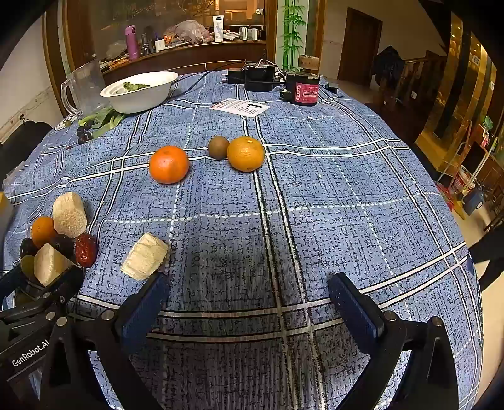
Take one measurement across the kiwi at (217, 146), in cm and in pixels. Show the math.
Real size ~ 2.3 cm
Opposite edges: (215, 159), (220, 135)
Size in pixels = sqrt((220 - 215)**2 + (159 - 135)**2) = 25 px
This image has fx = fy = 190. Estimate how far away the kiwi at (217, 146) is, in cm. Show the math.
Depth = focal length * real size / size in pixels = 190 * 2.3 / 25 = 17.5 cm
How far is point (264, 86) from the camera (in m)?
0.306
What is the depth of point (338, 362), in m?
0.079
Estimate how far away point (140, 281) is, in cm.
11.0
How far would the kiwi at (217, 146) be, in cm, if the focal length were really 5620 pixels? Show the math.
Depth = focal length * real size / size in pixels = 5620 * 2.3 / 25 = 517.0 cm
